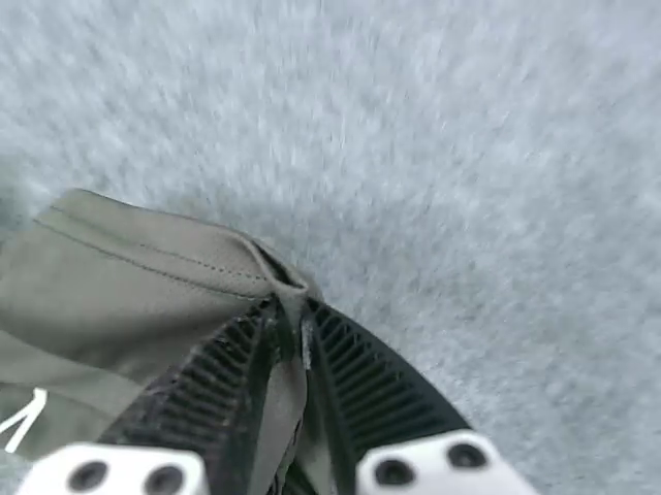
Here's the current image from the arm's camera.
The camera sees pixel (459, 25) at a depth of 0.224 m.
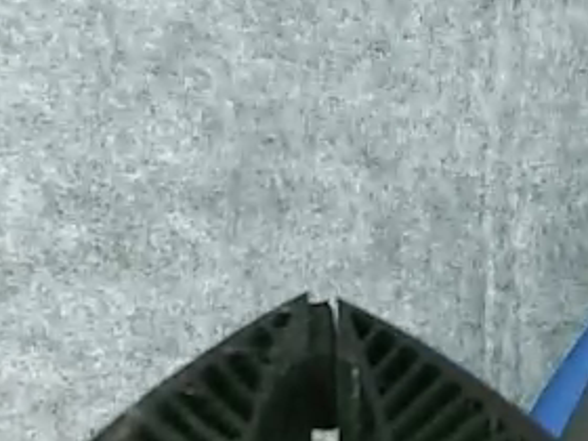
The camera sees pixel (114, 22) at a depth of 0.243 m.
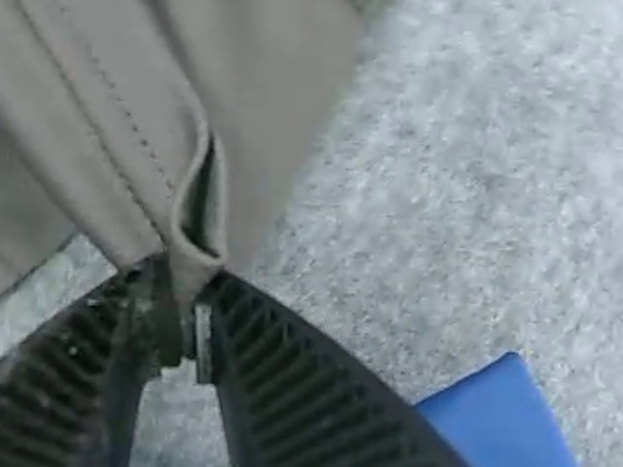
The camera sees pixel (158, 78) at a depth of 0.150 m.
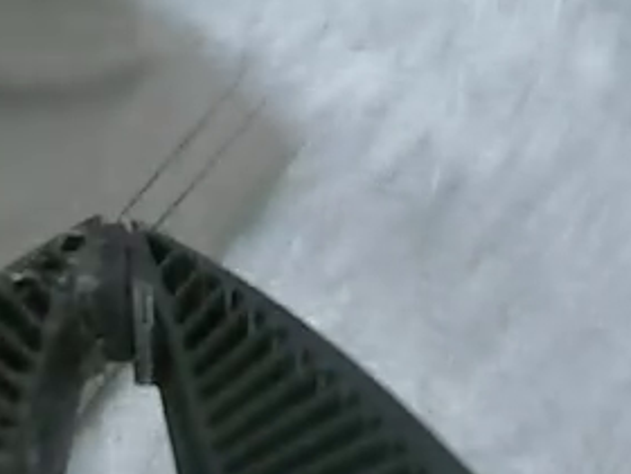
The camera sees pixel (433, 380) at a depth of 0.256 m.
